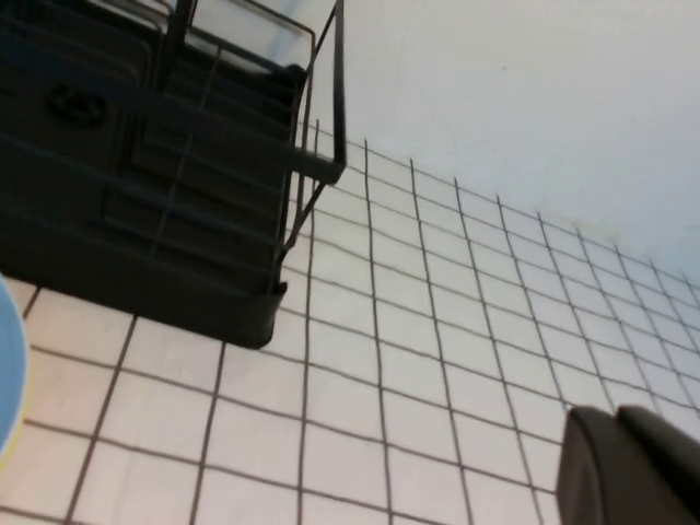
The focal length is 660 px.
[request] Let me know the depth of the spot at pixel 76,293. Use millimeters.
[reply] Estimated at 366 mm.
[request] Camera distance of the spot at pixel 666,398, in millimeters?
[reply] 572 mm from the camera.
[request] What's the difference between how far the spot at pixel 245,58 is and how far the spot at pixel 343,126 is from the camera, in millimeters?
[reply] I'd say 258 mm.
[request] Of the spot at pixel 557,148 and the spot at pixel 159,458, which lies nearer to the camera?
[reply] The closer one is the spot at pixel 159,458.
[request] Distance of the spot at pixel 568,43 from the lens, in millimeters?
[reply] 592 mm from the camera.
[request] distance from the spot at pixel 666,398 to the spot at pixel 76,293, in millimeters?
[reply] It's about 482 mm.
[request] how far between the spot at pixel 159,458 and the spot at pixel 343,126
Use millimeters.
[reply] ~190 mm
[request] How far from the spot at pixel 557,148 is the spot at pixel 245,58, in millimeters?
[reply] 316 mm
